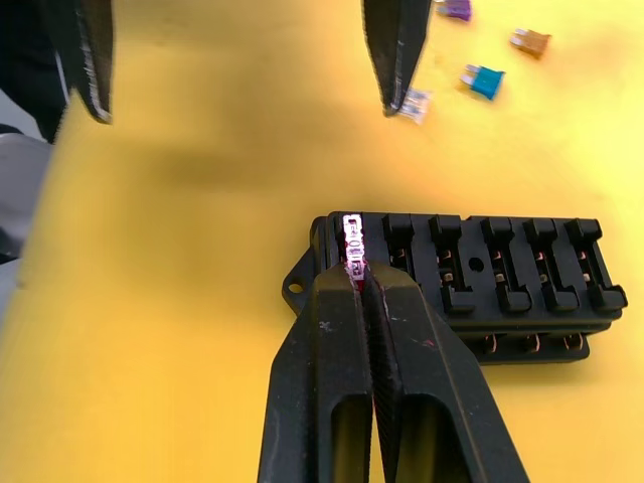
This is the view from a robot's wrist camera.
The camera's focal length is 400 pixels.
[INFO] depth at the spot at (72, 269): 13 cm
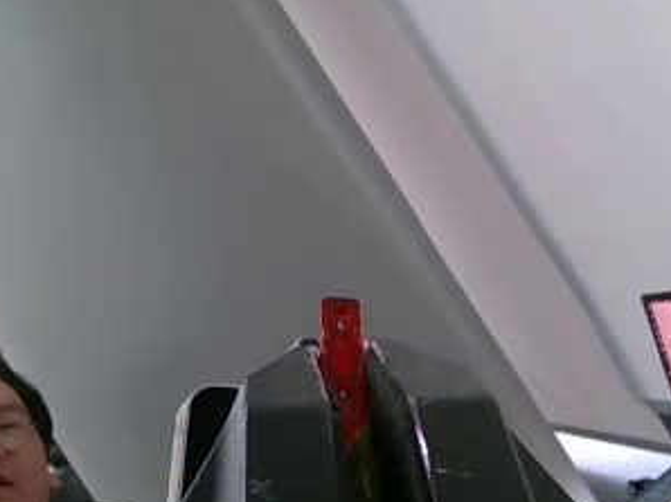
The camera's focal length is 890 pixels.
[INFO] depth at the spot at (242, 413): 7 cm
